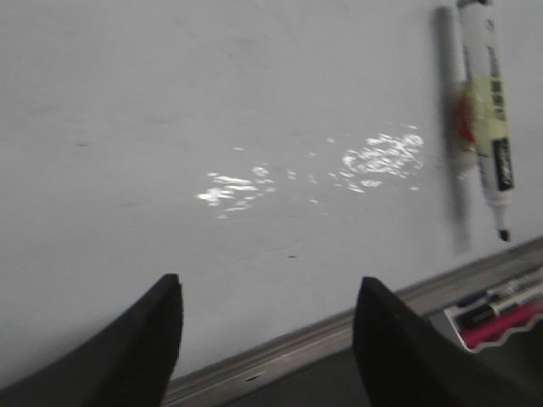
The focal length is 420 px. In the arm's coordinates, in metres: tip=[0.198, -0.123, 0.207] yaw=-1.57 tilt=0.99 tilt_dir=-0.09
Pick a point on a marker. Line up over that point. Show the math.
Marker: pixel (485, 85)
Going straight down, the gripper lands at: (230, 381)
Error right in the image ≈ 0.111 m
Error up in the image ≈ 0.130 m
Image right, in the arm's axes = (cos(yaw), sin(yaw)) = (cos(-1.57), sin(-1.57)) = (0.001, -1.000)
Image up, in the arm's axes = (-sin(yaw), cos(yaw)) = (1.000, 0.001)
Move = error right × image right + error up × image up = 0.111 × (0.001, -1.000) + 0.130 × (1.000, 0.001) = (0.130, -0.111) m
Goal = tip + move = (0.198, -0.123) + (0.130, -0.111) = (0.328, -0.234) m
Length of the move = √(0.130² + (-0.111)²) = 0.171 m
Lined up to begin with (within 0.02 m)? 0.171 ≥ 0.02, so no
